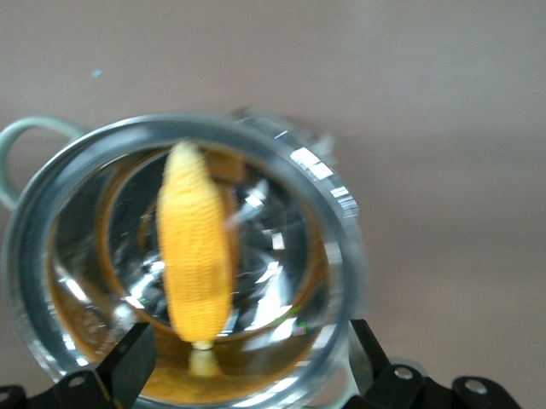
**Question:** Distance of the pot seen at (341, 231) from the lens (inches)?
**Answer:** 8.7

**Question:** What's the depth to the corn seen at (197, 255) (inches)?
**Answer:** 9.5

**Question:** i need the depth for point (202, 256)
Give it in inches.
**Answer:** 9.5

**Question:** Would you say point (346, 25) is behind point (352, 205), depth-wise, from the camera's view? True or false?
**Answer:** false

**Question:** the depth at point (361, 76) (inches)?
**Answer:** 11.9

